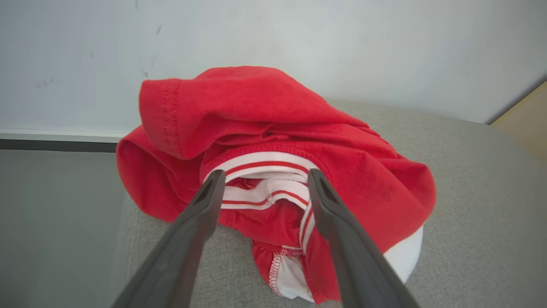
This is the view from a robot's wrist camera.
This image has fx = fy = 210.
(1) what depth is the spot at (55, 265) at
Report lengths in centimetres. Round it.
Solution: 37 cm or so.
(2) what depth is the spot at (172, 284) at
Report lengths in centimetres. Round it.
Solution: 6 cm or so.
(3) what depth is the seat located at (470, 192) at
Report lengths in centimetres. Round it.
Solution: 29 cm or so.
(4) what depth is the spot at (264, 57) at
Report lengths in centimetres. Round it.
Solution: 42 cm or so.
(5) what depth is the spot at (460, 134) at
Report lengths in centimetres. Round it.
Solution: 41 cm or so.
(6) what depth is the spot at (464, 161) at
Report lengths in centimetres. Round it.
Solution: 34 cm or so.
